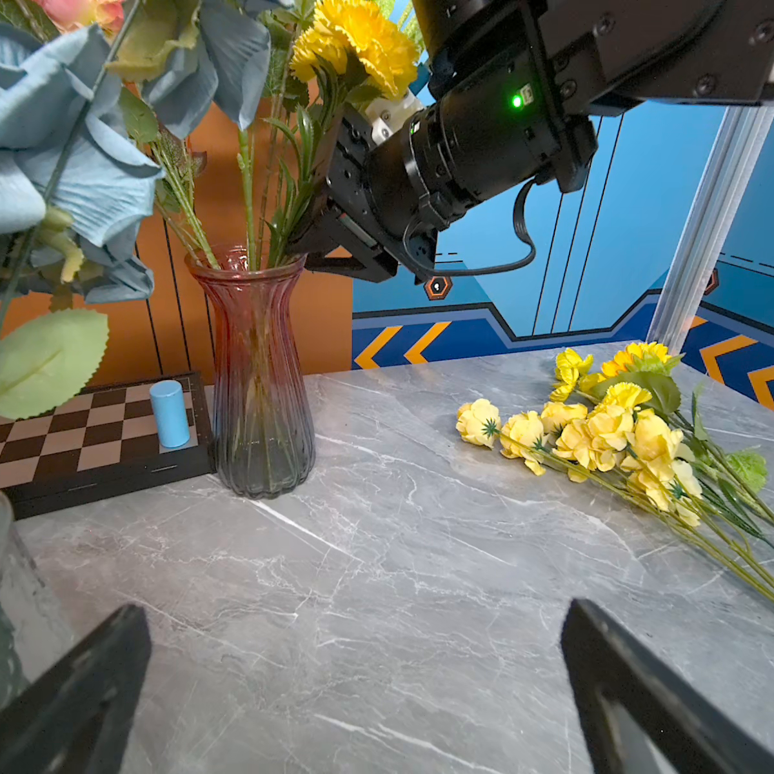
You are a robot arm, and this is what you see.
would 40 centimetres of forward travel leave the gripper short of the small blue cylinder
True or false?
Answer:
false
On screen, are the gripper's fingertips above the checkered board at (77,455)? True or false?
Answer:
False.
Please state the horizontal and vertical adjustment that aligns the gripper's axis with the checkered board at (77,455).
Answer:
The alignment correction needed for the checkered board at (77,455) in the end effector's frame is 27.4 centimetres left and 16.4 centimetres down.
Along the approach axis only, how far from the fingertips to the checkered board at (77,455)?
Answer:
28.3 centimetres from the fingertips.
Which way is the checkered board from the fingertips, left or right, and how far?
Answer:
Just about 27.4 centimetres left.
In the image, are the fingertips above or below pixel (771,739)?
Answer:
In the image, the fingertips are above pixel (771,739).
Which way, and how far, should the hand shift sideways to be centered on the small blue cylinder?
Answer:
18.4 centimetres left to line up with the small blue cylinder.
